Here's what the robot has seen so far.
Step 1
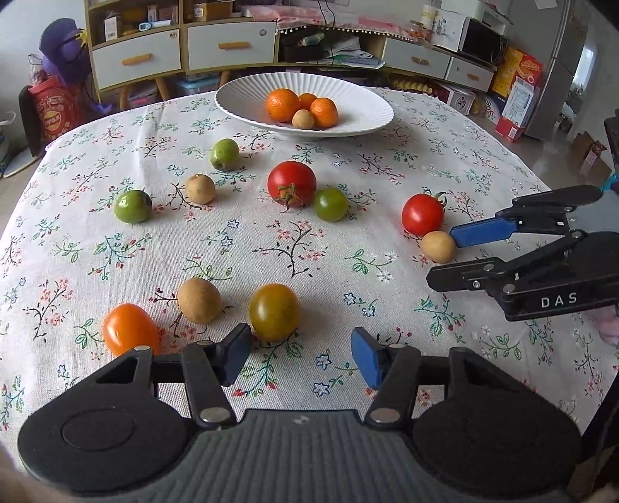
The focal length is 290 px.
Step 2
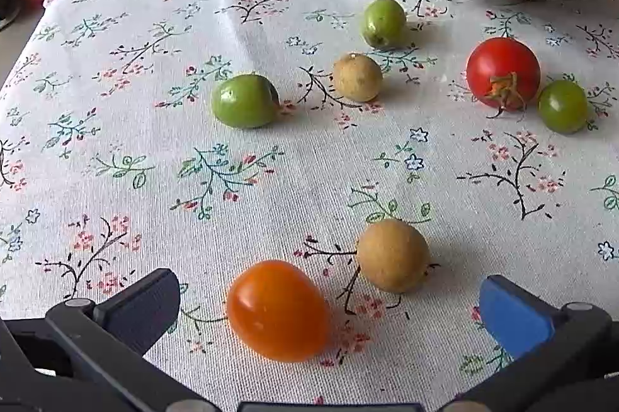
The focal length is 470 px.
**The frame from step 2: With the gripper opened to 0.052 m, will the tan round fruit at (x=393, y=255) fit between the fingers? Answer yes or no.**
yes

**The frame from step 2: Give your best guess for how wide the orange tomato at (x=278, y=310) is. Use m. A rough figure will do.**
Roughly 0.04 m.

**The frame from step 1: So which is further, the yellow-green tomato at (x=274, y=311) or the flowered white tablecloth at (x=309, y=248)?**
I'd go with the flowered white tablecloth.

